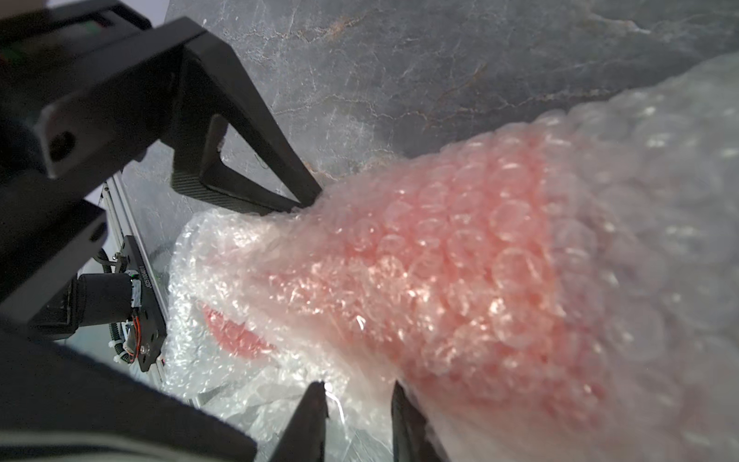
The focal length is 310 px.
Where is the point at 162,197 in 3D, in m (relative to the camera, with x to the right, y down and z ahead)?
(-0.279, -0.043, 0.406)

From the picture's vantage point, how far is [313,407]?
0.081 metres

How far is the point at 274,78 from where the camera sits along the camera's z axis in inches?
10.73

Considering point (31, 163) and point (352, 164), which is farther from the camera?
point (352, 164)

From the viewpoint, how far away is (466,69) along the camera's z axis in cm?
16.8

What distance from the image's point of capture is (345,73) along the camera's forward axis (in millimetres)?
221

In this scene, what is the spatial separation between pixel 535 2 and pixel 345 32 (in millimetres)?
127

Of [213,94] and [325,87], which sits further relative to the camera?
[325,87]

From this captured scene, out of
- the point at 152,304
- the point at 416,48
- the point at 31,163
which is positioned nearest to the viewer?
the point at 31,163

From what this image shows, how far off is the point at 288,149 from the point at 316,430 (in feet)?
0.312

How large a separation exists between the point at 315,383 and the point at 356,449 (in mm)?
130

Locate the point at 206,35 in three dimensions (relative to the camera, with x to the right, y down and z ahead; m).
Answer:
(-0.058, -0.065, 0.107)

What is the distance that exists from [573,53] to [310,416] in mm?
167

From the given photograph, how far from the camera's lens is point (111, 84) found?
0.077 meters

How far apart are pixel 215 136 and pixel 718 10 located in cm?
18.7

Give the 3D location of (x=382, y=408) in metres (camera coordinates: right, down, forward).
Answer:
(0.005, 0.060, 0.115)

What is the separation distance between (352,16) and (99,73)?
0.191m

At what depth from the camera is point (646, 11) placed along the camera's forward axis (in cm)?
12.6

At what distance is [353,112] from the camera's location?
21.4 centimetres

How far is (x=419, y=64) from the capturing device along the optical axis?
18.5 centimetres

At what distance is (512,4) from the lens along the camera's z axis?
0.156 metres

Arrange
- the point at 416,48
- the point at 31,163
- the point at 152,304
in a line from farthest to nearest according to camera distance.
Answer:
the point at 152,304, the point at 416,48, the point at 31,163
